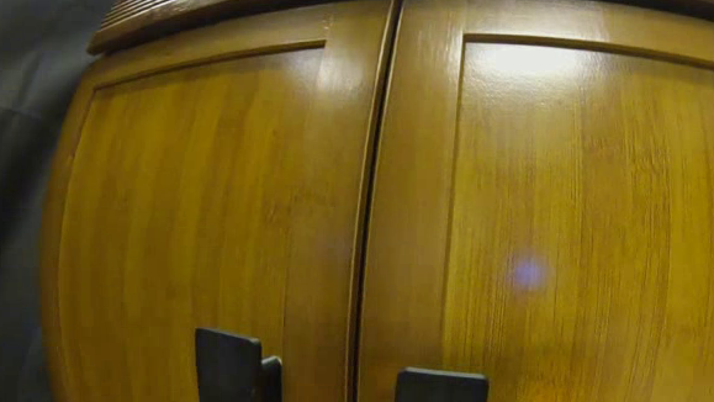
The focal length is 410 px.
I'm wondering how far the surface at [354, 174] is from the surface at [687, 0]. Report lengths in cm. No need to be exact.
22cm
Estimate how far from the lens the surface at [384, 133] is. Report lengths in cm. No need to be exact.
18cm
Camera distance of the surface at [578, 275] in cm? No need to be exact.
14cm
Report the point-to-point distance between the surface at [539, 53] and the surface at [659, 392]. Report lengths in cm. No need to be exact.
19cm
What's the range from the camera to the surface at [354, 174] in cm? No need to be exact.
19cm
How much more remote from the camera is the surface at [687, 0] than the surface at [659, 392] in cm? No need to be exact.
2cm
What is the depth value of the surface at [492, 241] in cm? No need to be exact.
16cm
